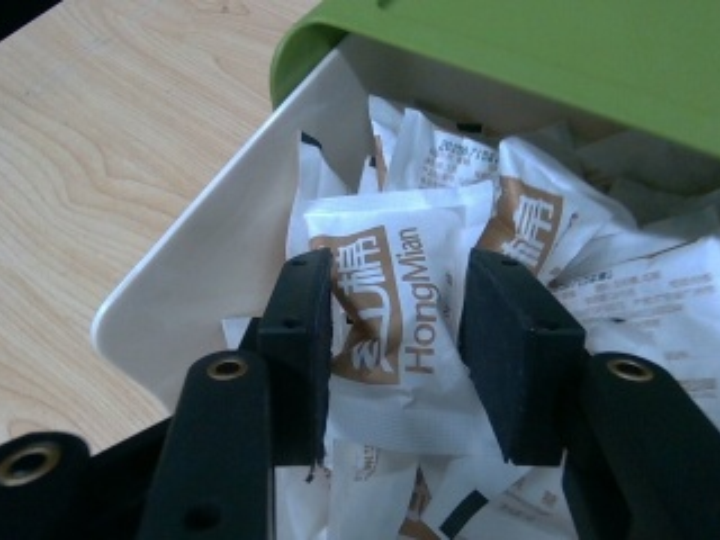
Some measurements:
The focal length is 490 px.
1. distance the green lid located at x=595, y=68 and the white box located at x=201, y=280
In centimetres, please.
10.4 centimetres
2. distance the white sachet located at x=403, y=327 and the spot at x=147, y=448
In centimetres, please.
5.8 centimetres
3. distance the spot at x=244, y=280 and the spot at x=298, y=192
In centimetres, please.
2.9 centimetres
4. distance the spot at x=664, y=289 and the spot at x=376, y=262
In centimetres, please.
7.2 centimetres
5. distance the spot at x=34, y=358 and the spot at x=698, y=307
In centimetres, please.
26.0 centimetres
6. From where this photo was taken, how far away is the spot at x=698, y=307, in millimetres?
113 millimetres
